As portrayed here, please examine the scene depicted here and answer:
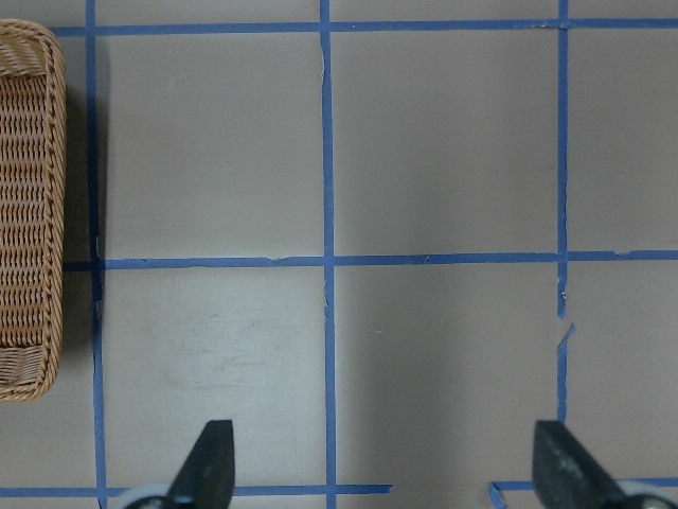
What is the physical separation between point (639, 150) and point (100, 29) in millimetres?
567

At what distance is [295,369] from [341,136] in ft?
0.806

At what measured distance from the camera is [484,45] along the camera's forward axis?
0.501m

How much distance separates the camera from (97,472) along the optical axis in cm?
51.3

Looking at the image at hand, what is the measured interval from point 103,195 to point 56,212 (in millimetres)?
60

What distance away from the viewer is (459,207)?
1.660ft

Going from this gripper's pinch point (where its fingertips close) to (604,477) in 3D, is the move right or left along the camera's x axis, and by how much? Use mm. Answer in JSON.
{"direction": "right", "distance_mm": 48}

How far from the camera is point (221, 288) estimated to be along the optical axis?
508mm

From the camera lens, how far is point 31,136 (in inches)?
19.53

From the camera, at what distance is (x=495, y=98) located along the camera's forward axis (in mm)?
503

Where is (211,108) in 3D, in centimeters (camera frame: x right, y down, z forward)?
(-13.4, -15.1, 50.3)

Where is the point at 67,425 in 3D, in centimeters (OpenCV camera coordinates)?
(-28.7, 17.7, 51.2)

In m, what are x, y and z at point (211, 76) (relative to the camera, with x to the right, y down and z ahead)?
(-0.133, -0.184, 0.502)

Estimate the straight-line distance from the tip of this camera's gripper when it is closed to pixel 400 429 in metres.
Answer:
0.376

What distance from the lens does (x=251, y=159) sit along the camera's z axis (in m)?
0.505

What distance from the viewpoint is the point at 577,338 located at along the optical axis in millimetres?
510

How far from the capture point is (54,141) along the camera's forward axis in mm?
451

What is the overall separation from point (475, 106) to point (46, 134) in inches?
16.25

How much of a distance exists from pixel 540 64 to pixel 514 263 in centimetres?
20.5

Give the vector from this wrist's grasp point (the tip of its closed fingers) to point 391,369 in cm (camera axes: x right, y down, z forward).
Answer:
(3.9, 6.0, 35.0)

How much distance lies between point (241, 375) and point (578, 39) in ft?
1.607

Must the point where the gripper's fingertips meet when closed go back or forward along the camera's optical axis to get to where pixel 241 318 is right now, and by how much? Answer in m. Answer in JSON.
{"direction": "forward", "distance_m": 0.349}
